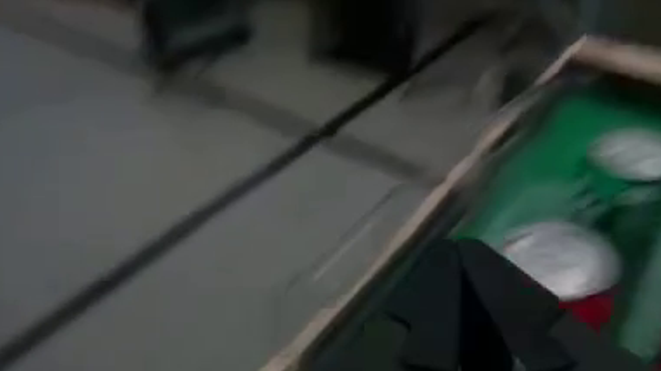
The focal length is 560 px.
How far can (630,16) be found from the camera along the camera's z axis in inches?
110.58

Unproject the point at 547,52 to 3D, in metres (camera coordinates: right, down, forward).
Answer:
(1.109, -0.679, 2.747)

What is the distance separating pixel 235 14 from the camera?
113.01 inches

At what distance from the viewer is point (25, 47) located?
2965 millimetres

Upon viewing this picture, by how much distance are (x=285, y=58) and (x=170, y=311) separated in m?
1.546

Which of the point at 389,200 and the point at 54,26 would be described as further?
the point at 54,26

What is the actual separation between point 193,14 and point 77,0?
1188 millimetres

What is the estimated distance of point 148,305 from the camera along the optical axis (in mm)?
1589

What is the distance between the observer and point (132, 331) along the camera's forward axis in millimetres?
1525

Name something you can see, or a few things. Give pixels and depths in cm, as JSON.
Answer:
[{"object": "red cans", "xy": [566, 264], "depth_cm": 27.2}]

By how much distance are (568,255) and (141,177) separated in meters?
1.939

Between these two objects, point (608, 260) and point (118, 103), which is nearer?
point (608, 260)

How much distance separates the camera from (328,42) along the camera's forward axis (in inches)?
104.61

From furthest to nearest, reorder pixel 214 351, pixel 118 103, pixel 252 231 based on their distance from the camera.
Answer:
pixel 118 103, pixel 252 231, pixel 214 351

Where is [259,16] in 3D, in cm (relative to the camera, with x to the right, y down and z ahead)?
(-39.3, -95.4, 320.1)

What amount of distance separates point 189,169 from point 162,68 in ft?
2.818

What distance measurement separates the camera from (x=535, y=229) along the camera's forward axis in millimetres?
295

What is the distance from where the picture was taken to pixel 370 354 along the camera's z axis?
63 mm
